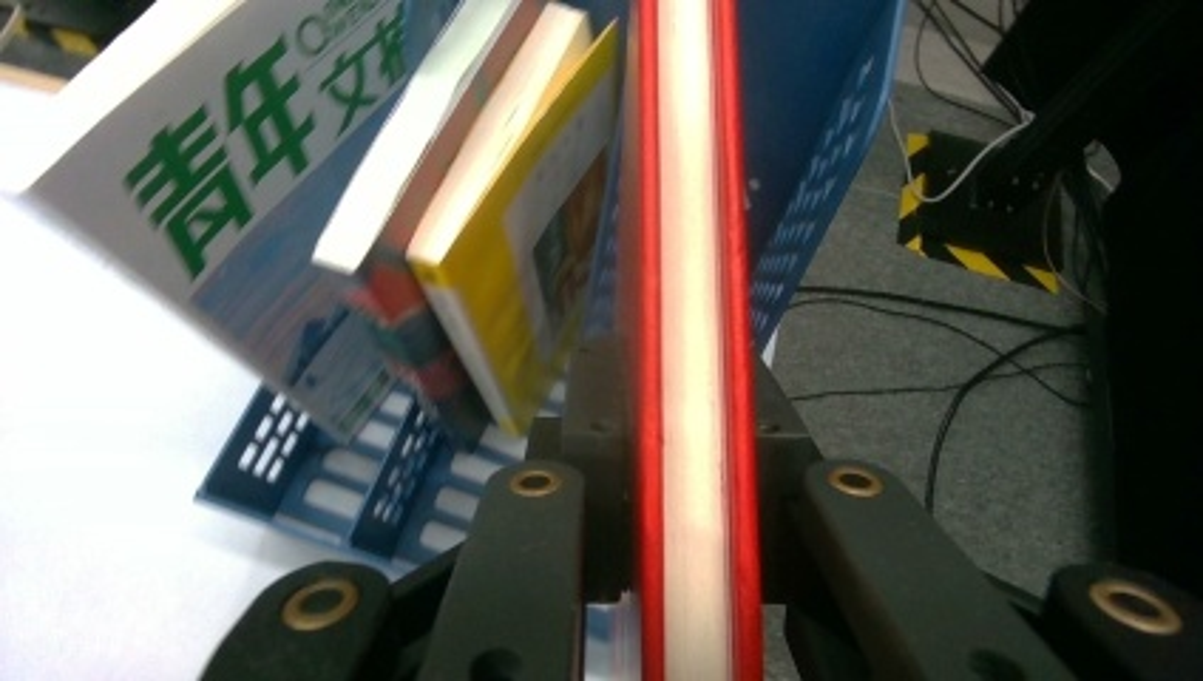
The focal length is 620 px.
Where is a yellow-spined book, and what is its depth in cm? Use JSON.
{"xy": [497, 253], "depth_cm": 26.5}
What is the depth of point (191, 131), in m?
0.220
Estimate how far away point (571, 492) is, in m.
0.070
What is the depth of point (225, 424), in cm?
42.0
